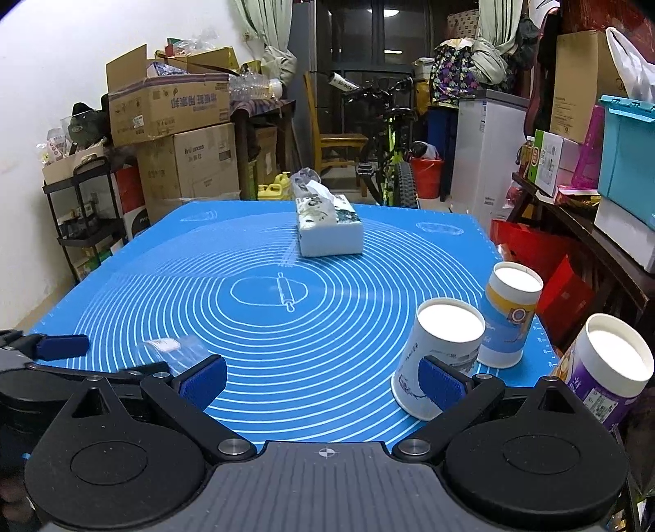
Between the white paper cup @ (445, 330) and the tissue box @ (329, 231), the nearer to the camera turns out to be the white paper cup.
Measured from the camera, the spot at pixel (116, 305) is 34 cm away.
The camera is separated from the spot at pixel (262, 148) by 154 cm.
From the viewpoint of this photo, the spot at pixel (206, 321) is 32 cm away.
